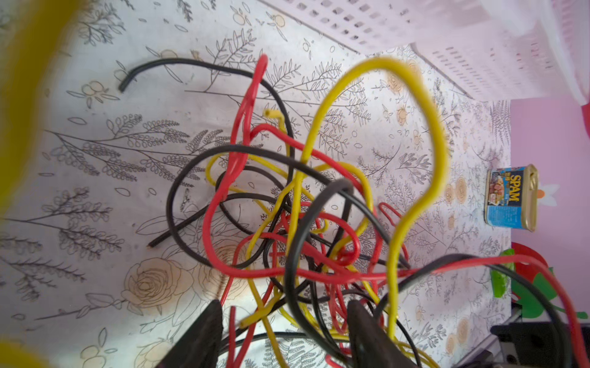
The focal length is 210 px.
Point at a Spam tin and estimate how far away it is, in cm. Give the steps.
Position in the image: (511, 197)
Opposite edges: (509, 227), (512, 167)
Apparent span = √((512 - 509)² + (227 - 167)²) = 60 px
Physical span ≈ 9.4 cm
Depth = focal length × physical span / apparent span = 210 × 9.4 / 60 = 32.9 cm
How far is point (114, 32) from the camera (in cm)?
10.9
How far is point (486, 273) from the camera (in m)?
0.368
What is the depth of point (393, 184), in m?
0.231
